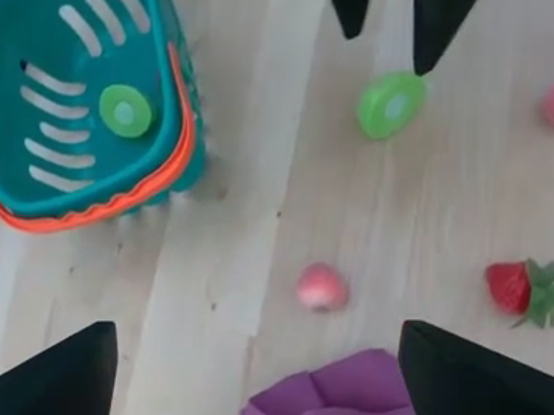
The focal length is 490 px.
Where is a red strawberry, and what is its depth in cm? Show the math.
Position in the image: (527, 292)
Opposite edges: (528, 261), (536, 324)
Size in pixels = √((536 - 528)² + (324 - 261)²) = 64 px
Physical size ≈ 3.7 cm
Distance = focal length × physical size / size in pixels = 490 × 3.7 / 64 = 28.3 cm
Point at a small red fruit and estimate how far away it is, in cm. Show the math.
Position in the image: (321, 288)
Opposite edges: (297, 287), (347, 287)
Size in pixels = 347 - 297 = 50 px
Physical size ≈ 3.4 cm
Distance = focal length × physical size / size in pixels = 490 × 3.4 / 50 = 33.3 cm
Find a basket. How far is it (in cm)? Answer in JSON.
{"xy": [87, 117], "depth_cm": 45.1}
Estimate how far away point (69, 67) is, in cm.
46.1
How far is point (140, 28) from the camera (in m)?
0.448
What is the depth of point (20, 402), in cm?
6.9
